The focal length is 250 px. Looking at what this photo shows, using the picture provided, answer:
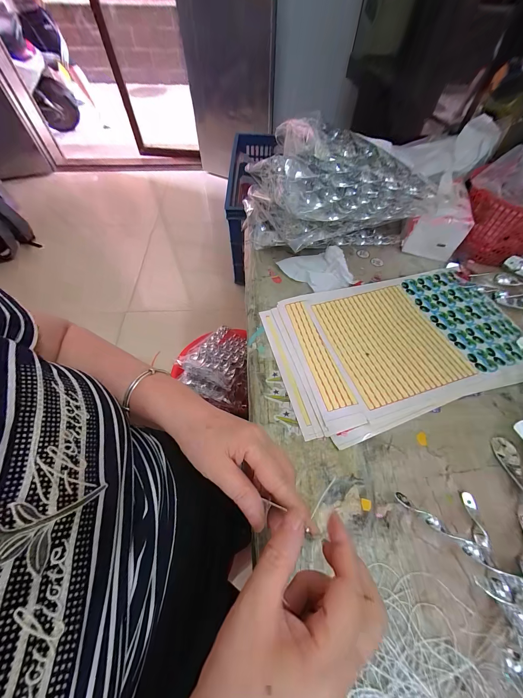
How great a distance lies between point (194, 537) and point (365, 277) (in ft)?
1.669

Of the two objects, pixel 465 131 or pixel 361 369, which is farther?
pixel 465 131

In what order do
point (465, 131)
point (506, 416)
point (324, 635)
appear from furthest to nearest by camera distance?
point (465, 131) > point (506, 416) > point (324, 635)

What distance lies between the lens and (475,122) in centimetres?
55.7

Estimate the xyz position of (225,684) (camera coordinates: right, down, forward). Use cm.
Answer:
(-1.8, 17.3, 12.9)

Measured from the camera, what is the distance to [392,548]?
0.260m

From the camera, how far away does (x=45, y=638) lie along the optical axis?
0.408ft

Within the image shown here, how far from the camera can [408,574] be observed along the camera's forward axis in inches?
9.80

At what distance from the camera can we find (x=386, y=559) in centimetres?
25.5

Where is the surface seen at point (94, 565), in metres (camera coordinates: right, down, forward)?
(-0.100, 0.129, 0.149)

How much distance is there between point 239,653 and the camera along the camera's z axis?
0.135 metres

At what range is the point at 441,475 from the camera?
0.299 m

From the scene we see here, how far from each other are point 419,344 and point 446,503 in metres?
0.216

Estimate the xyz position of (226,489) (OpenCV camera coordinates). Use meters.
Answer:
(-0.029, 0.117, 0.208)

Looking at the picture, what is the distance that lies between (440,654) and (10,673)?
315mm

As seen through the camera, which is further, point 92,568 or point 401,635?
point 401,635

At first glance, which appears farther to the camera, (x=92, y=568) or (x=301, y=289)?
(x=301, y=289)

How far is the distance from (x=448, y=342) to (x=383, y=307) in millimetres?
111

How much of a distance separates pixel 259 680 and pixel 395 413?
28.1 cm

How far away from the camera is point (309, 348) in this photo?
15.10 inches

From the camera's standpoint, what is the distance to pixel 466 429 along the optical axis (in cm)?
32.7

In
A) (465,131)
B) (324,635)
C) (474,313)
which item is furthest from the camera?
(465,131)

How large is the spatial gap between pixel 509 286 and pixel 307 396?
0.461 meters
